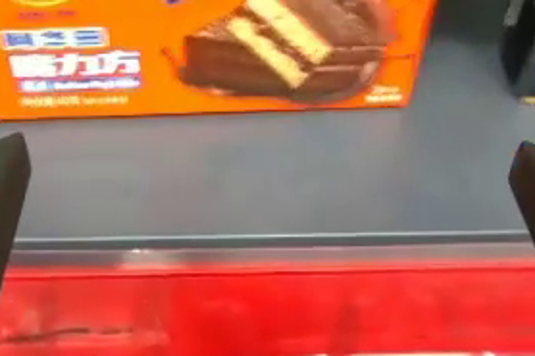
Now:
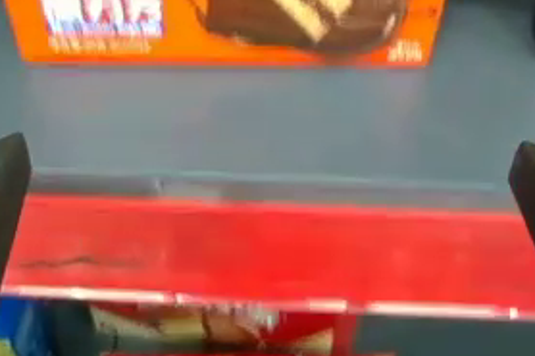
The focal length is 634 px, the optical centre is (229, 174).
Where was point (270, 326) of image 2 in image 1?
out of view
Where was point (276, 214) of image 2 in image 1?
[268, 273]
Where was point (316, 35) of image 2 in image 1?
[294, 82]
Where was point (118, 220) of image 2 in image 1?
[106, 288]
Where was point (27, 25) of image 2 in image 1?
out of view
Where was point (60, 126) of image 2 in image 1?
[38, 190]
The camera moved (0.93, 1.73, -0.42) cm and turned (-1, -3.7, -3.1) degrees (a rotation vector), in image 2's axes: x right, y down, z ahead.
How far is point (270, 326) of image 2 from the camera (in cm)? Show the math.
Same point in image 1: out of view, so can't triangulate
Depth ≈ 55.3 cm
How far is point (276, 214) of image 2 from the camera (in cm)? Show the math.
Same point in image 1: (268, 273)
Lens distortion: small
Corrected for the turn = (268, 273) rotated by (1, 3.7, 3.1) degrees = (304, 265)
Disparity in y = 265 - 214 = 51 px
Pixels from centre = 265 - 174 = 91 px
Depth = (focal length · move down - pixels from centre · move ahead) / disparity = (634 · 1.73 - 91 · (-0.42)) / 51 = (1096.82 - (-38.22)) / 51 = 1135.04 / 51 = 22.3 cm
